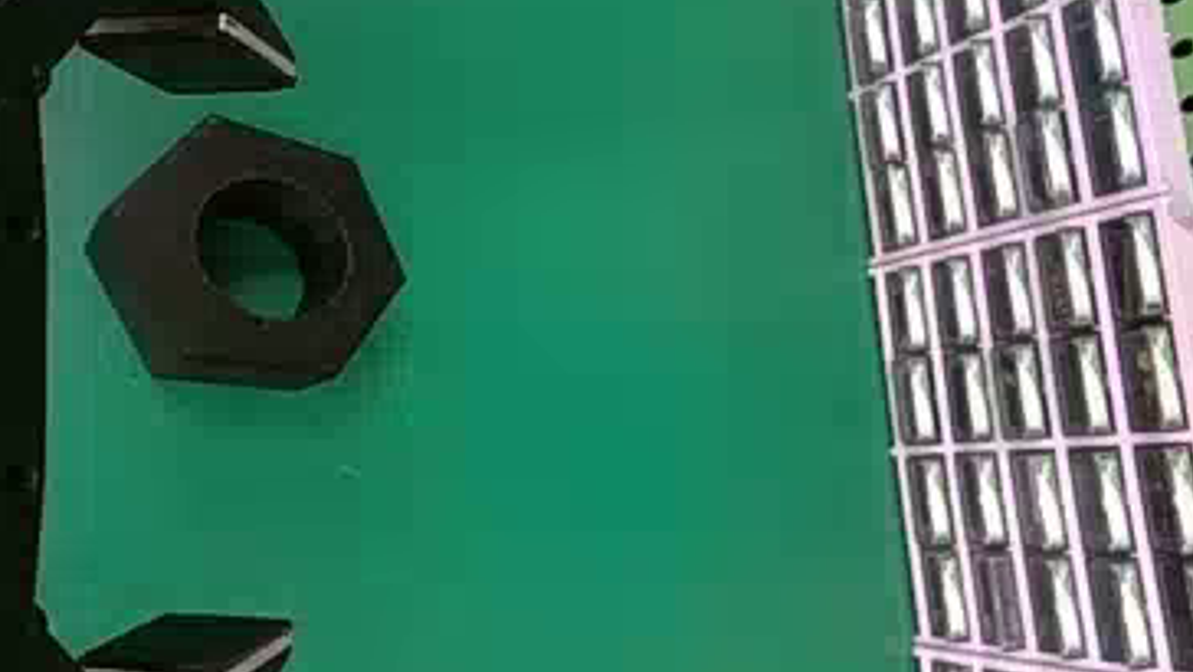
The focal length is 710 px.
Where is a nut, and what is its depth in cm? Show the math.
Position in the image: (136, 290)
Opposite edges: (184, 135), (308, 384)
Size in pixels = √((308 - 184)² + (384 - 135)²) = 278 px
Physical size ≈ 9.1 cm
Distance from the camera = focal length · physical size / size in pixels = 710 · 9.1 / 278 = 23.2 cm
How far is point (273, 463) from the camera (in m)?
0.280
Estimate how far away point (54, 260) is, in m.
0.243
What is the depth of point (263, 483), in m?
0.276
